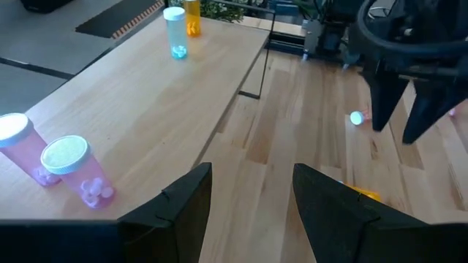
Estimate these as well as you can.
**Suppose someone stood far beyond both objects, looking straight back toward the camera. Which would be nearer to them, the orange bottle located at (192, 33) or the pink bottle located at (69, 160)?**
the orange bottle

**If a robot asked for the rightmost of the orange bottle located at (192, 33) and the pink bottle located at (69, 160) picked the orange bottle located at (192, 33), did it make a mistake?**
no

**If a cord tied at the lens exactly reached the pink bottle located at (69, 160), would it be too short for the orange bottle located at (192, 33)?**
yes

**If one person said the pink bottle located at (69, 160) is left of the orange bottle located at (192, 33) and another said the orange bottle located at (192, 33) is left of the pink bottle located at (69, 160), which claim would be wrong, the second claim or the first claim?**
the second claim

